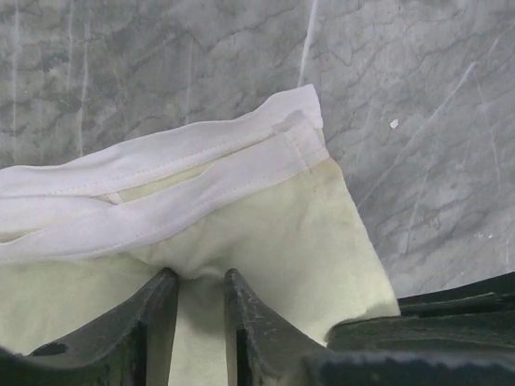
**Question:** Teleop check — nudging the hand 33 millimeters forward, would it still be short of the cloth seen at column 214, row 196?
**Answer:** nope

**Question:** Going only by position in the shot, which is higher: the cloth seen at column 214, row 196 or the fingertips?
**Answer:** the cloth seen at column 214, row 196

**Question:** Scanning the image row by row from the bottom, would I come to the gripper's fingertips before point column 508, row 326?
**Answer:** nope

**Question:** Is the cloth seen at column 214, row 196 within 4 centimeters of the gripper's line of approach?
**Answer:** yep

